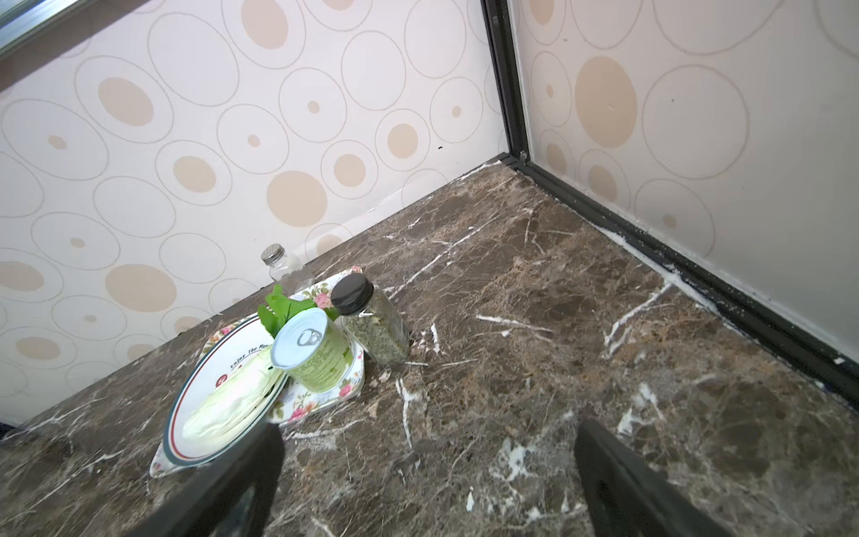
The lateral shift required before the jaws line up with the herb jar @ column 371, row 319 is 5.9 cm left.
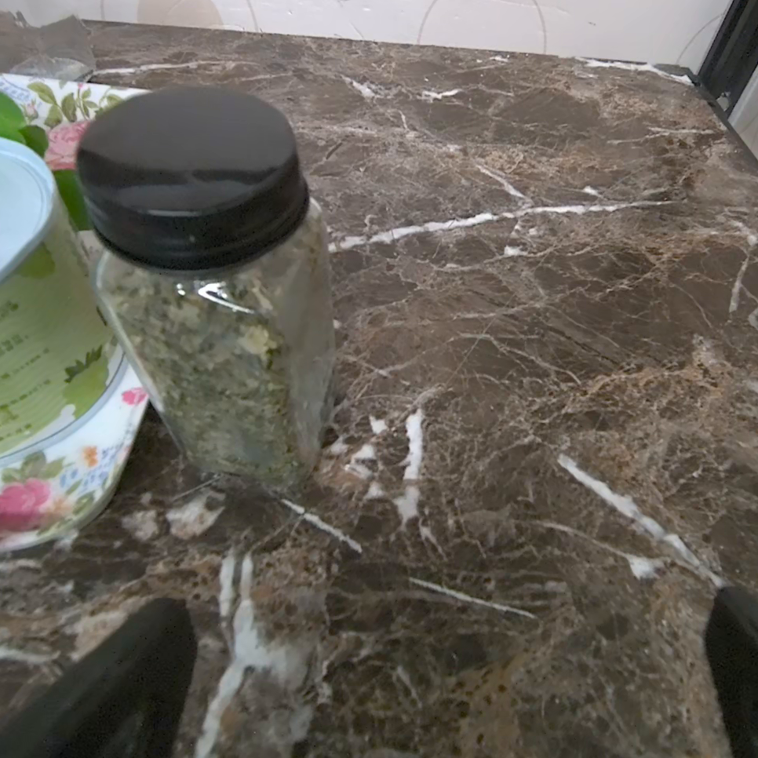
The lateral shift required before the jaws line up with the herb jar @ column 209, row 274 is 4.8 cm left.
